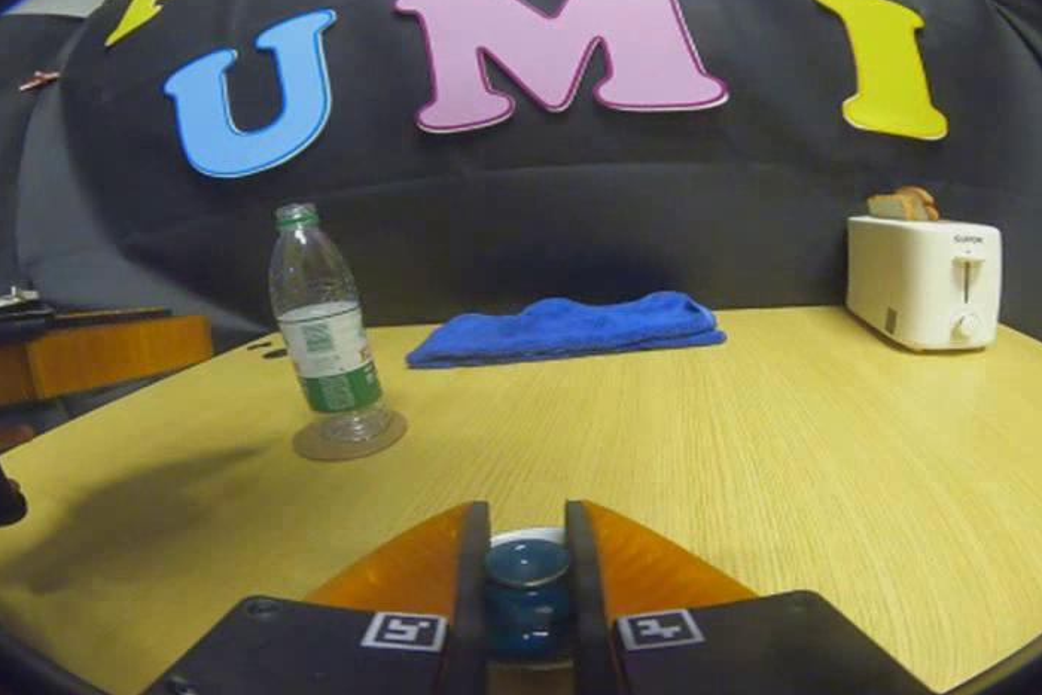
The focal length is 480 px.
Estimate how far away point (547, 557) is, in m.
0.110
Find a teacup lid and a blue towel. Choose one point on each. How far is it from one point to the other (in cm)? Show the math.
Teacup lid: at (527, 593), depth: about 9.8 cm
Blue towel: at (566, 328), depth: about 54.8 cm
Difference in the image plane: about 9.6 cm
Depth difference = 54.8 - 9.8 = 45.0 cm
Straight-line distance = sqrt(difference in the image plane^2 + depth difference^2) = sqrt(9.6^2 + 45.0^2) = 46.0 cm
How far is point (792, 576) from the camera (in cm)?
16.5
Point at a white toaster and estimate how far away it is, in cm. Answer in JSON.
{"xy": [923, 280], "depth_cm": 33.7}
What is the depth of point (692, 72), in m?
0.457
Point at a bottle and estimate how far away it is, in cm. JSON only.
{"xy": [325, 325], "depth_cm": 32.8}
